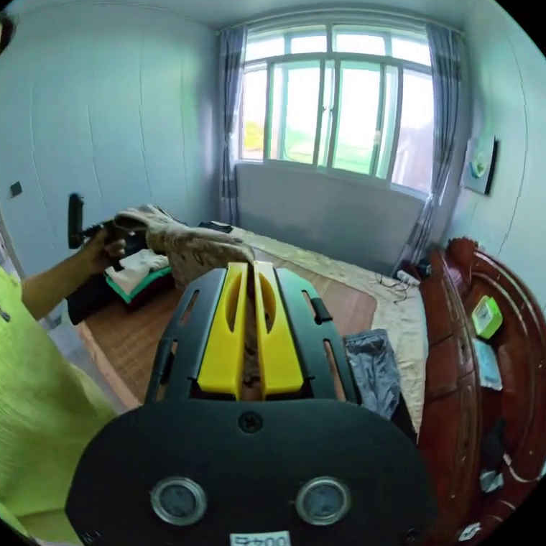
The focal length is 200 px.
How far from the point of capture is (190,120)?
2.051 m

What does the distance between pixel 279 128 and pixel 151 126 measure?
1.612 meters

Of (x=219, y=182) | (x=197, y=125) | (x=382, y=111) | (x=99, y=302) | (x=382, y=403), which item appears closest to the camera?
(x=382, y=403)

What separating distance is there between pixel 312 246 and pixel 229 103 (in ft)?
7.556

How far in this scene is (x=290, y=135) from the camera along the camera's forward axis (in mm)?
2263

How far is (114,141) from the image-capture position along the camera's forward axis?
143.9cm

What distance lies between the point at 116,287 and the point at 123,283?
0.107 m

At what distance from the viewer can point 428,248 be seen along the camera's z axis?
6.048ft

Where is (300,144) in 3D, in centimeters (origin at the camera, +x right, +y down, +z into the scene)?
(37.9, -163.3, 225.6)

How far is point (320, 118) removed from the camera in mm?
1926

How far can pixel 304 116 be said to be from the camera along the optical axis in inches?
80.23

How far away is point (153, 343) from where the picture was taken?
1.000 meters

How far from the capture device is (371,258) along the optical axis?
7.568 feet

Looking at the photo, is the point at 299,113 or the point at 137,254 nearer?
the point at 137,254

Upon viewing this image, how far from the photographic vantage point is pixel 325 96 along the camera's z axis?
5.777ft

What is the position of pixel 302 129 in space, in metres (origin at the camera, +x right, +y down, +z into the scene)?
(0.405, -1.781, 2.141)

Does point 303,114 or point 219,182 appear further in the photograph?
point 219,182

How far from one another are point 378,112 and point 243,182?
2.056m

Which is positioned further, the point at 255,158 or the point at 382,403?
the point at 255,158

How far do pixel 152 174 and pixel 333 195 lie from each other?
223.0cm

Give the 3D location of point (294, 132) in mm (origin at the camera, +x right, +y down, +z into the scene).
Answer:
(313, -1792, 2218)

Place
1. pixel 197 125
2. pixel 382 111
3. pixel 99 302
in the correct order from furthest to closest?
pixel 197 125
pixel 382 111
pixel 99 302

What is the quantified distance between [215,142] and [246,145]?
47.1 centimetres
